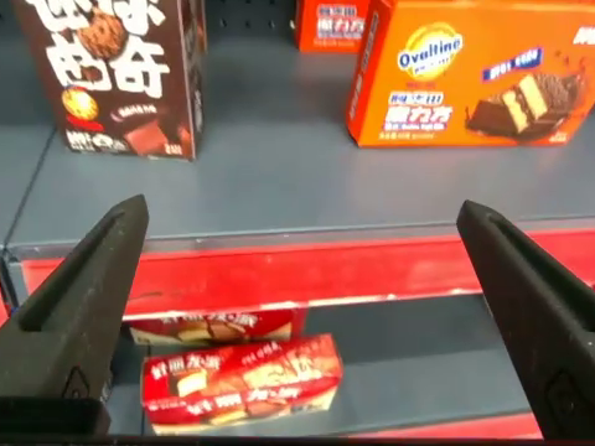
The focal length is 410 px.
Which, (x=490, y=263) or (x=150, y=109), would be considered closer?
(x=490, y=263)

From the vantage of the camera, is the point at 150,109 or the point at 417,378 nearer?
the point at 150,109

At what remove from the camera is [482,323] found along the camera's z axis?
65.4cm

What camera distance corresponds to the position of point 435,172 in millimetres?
284

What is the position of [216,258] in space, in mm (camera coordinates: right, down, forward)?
(-45, 20, 223)

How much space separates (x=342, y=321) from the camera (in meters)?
0.635

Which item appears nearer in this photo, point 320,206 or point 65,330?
point 65,330

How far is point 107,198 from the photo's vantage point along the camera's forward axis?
0.788 feet

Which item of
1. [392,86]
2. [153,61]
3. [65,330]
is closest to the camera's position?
[65,330]

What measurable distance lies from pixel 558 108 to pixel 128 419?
58.9 centimetres

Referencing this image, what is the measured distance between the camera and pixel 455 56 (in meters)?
0.256

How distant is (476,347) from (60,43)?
2.109ft

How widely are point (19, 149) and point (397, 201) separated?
253 mm

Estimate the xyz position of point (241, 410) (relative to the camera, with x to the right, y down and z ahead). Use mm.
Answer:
(-69, 230, 493)

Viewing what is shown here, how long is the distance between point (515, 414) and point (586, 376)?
59.0cm

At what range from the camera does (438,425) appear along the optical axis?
54.5 centimetres

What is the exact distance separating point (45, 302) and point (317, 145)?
0.776ft

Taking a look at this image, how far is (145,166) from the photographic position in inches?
10.39

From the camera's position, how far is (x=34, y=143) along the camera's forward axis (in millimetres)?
270

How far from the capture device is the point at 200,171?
10.42 inches

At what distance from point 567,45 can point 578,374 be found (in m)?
0.258

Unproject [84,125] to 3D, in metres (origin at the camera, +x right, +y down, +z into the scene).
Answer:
(-0.136, -0.062, 0.252)

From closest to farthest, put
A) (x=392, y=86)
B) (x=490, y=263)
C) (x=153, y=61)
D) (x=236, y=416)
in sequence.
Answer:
(x=490, y=263) → (x=153, y=61) → (x=392, y=86) → (x=236, y=416)
